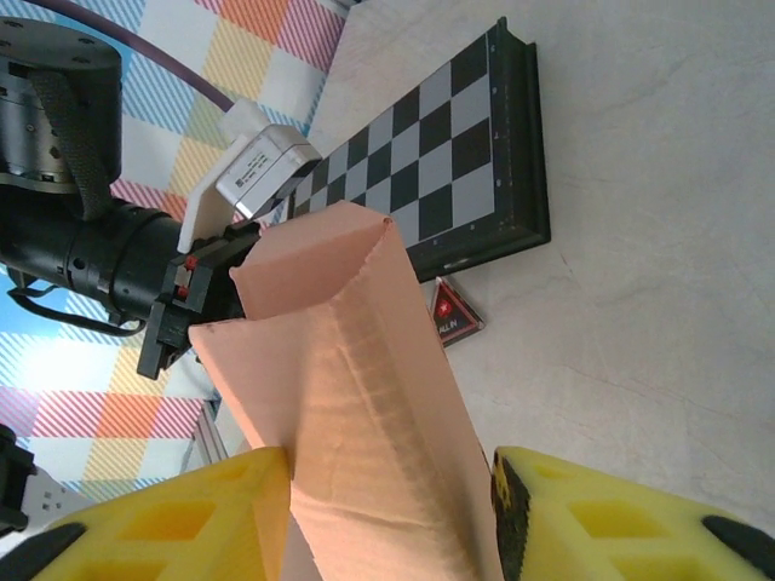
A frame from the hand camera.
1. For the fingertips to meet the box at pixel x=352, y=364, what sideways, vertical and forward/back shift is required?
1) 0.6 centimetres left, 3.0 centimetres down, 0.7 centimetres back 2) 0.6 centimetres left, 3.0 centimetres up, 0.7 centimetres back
2)
